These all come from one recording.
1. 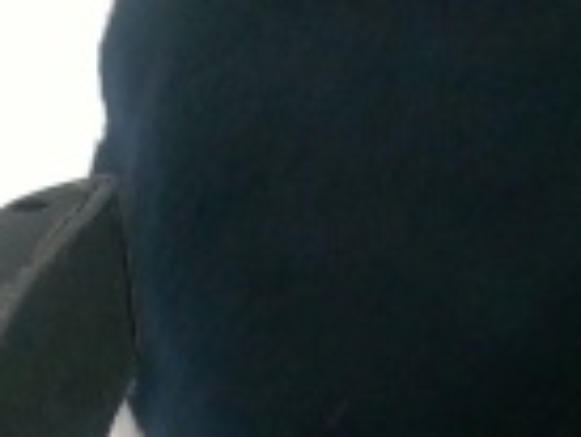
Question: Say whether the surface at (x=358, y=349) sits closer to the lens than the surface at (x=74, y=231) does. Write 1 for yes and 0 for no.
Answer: 0

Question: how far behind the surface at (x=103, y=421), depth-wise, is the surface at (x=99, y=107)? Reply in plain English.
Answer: 176 millimeters farther.

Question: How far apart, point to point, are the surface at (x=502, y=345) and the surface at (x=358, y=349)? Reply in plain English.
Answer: They're about 26 millimeters apart.

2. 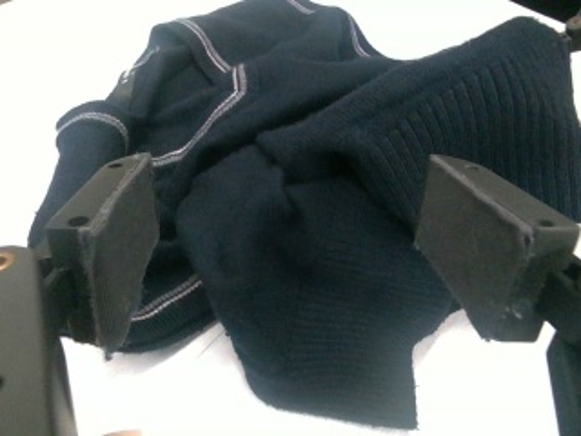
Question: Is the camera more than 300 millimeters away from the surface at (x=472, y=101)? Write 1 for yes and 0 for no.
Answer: 0

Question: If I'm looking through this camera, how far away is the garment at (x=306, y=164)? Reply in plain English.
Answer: Depth: 168 millimeters.

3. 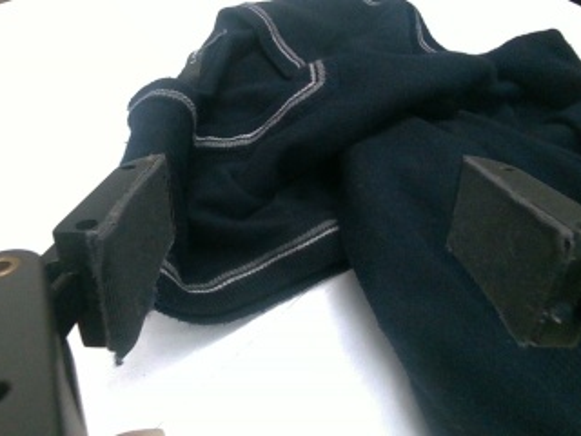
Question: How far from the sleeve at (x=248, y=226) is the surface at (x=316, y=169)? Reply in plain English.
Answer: Straight line: 58 millimeters.

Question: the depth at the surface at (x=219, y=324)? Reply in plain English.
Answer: Depth: 209 millimeters.

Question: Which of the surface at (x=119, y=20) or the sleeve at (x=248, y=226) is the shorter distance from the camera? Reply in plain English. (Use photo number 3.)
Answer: The closer one is the sleeve at (x=248, y=226).

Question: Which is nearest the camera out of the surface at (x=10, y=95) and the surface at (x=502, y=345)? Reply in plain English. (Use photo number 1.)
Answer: The surface at (x=502, y=345), it seems.

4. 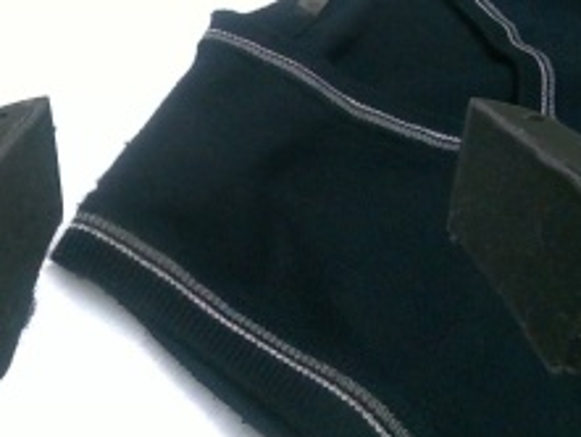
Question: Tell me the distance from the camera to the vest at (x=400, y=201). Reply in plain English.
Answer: Maybe 244 millimeters.

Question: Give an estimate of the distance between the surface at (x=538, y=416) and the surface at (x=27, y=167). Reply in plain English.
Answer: Roughly 194 millimeters.

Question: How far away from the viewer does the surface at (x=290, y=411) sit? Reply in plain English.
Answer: That's 186 millimeters.

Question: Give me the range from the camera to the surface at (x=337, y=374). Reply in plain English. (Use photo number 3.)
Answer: It's about 202 millimeters away.

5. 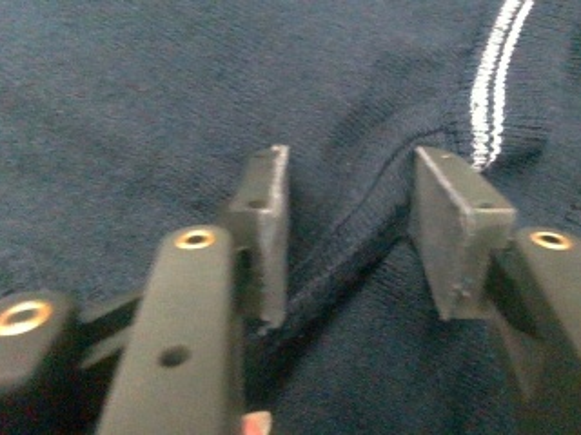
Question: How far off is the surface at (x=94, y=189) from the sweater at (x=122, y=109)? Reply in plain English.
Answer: ~28 millimeters

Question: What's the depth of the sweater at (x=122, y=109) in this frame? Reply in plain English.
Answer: About 133 millimeters.

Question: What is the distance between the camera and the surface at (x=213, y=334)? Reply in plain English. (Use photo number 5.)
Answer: It's roughly 58 millimeters from the lens.

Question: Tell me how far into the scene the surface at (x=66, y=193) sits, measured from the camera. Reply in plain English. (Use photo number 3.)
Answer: Around 241 millimeters.

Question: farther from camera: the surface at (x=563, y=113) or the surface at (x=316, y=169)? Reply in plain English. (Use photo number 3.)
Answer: The more distant is the surface at (x=563, y=113).

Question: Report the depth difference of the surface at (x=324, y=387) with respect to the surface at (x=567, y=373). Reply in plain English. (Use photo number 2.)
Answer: Approximately 111 millimeters.

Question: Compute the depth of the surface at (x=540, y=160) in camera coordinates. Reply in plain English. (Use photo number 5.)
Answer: 121 millimeters.

